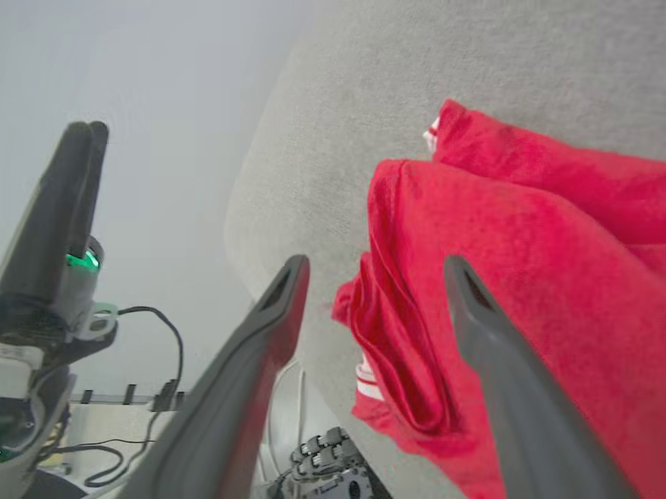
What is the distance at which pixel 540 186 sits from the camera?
0.483 feet

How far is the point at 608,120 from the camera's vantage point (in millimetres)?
133

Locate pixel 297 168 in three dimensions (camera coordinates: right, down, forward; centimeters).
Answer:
(-3.5, -8.3, 35.0)

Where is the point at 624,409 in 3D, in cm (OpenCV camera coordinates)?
(10.2, 5.7, 10.5)

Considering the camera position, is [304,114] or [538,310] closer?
[538,310]

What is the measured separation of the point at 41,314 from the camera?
0.182 metres

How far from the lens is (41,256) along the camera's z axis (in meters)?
0.176

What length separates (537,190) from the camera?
140mm

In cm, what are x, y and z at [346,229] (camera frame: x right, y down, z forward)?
(1.1, -1.6, 26.3)

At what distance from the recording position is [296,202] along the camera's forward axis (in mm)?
334

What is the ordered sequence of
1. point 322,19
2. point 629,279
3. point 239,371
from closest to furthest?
1. point 239,371
2. point 629,279
3. point 322,19

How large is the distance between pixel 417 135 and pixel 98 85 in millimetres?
602

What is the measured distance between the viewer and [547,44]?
0.544 ft

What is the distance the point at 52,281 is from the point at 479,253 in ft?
0.694

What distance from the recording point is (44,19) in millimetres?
518

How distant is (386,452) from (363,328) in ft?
0.247

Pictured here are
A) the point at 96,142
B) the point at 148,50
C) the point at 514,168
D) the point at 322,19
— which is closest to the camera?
the point at 514,168

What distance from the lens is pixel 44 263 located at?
17.6 centimetres

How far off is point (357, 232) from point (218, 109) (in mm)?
515

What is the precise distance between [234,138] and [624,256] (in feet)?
2.235

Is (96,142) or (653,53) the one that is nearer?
(653,53)

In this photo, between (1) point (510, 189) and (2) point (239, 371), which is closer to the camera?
(2) point (239, 371)
